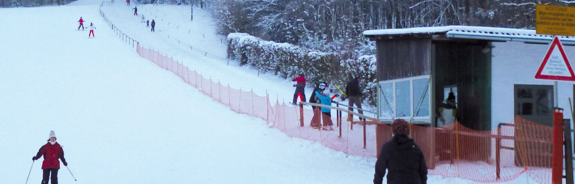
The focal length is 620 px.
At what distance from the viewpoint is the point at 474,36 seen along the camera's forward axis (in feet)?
34.3

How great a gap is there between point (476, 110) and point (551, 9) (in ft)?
14.2

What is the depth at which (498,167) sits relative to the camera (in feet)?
32.8

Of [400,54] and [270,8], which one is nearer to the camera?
[400,54]

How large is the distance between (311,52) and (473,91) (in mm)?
16880

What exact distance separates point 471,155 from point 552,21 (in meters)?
3.77

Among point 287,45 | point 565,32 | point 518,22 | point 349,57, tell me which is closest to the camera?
point 565,32

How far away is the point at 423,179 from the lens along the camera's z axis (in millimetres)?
5780

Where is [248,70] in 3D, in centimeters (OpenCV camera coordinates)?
(-221, -124, 3539)

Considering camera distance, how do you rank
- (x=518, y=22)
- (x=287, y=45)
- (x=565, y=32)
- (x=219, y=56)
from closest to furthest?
1. (x=565, y=32)
2. (x=518, y=22)
3. (x=287, y=45)
4. (x=219, y=56)

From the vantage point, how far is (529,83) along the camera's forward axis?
1163cm

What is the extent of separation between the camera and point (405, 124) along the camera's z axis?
226 inches

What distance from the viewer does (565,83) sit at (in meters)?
11.6

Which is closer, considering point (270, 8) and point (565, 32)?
point (565, 32)

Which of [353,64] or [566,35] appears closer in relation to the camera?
[566,35]

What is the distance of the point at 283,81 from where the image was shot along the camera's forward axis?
101 feet

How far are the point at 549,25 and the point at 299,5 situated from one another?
34186 millimetres

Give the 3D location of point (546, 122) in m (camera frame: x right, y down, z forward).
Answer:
(5.03, 0.59, 12.09)

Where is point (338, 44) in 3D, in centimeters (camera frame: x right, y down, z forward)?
(267, -248, 3237)

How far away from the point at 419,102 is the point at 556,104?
338 cm

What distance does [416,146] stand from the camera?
5734 mm

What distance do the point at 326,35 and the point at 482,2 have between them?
34.5 feet

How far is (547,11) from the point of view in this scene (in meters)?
8.02
